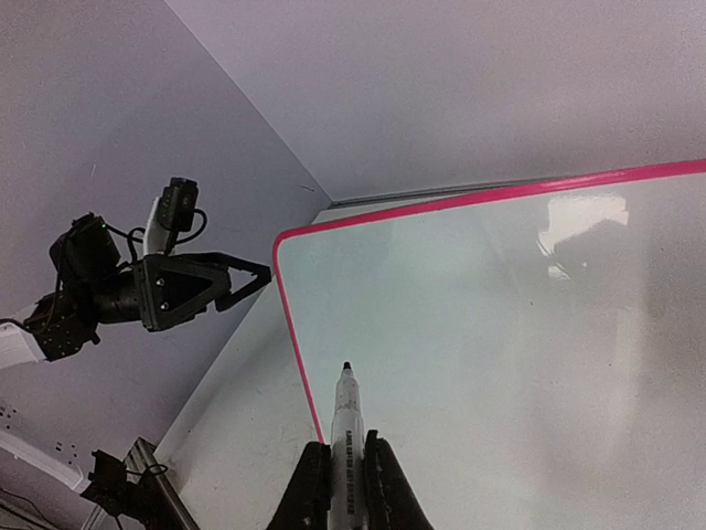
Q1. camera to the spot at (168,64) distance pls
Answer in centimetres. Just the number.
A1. 70.6

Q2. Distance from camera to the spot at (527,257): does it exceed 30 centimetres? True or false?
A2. False

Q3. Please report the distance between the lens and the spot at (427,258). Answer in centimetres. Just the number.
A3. 21.5

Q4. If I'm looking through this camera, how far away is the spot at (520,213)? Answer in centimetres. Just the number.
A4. 17.1

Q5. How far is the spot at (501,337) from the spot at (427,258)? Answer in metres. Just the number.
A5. 0.061

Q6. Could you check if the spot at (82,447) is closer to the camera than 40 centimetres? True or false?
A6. False

